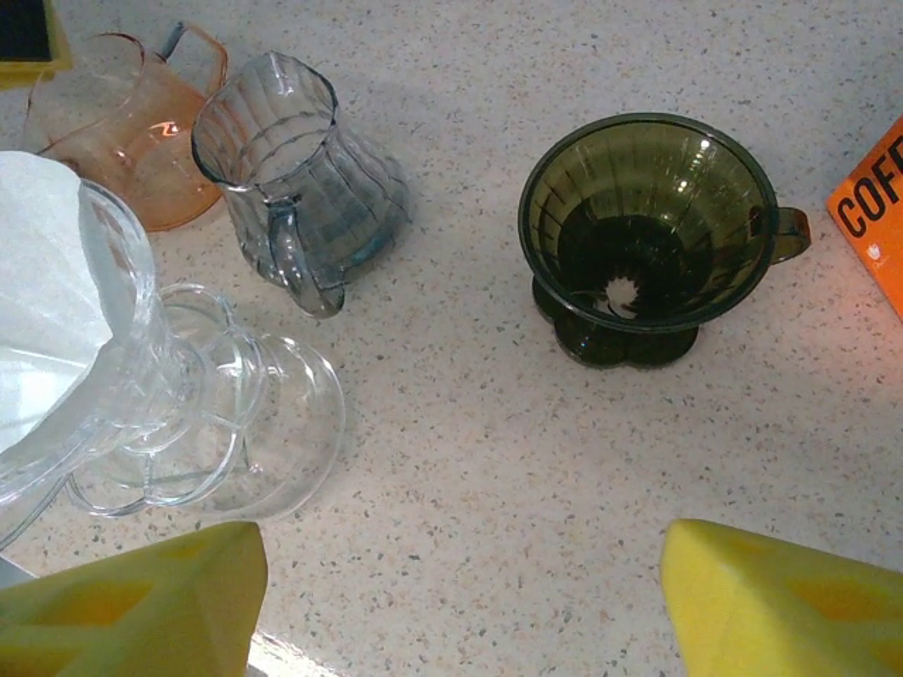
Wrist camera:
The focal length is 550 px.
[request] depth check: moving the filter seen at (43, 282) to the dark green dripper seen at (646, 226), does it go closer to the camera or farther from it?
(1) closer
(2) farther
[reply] 2
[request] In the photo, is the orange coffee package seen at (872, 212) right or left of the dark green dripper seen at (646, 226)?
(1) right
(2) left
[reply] 1
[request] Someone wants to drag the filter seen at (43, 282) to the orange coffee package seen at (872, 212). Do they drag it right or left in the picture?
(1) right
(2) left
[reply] 1
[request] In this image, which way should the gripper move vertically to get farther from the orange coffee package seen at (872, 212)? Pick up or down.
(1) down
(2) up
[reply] 1
